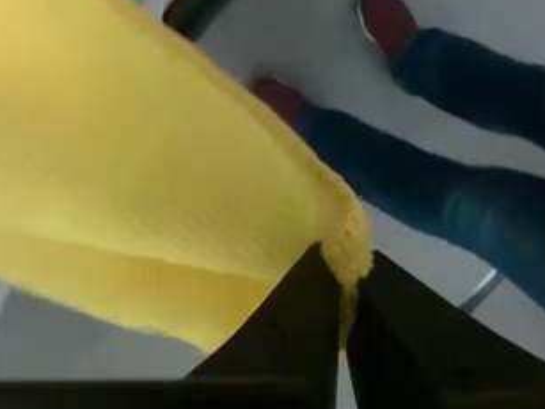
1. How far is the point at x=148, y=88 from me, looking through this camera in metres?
Around 0.141 m.
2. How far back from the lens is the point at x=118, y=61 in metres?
0.144 m from the camera.
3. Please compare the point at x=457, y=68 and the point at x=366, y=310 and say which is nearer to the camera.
The point at x=366, y=310 is closer.
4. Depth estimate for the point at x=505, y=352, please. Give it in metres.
Estimated at 0.064 m.
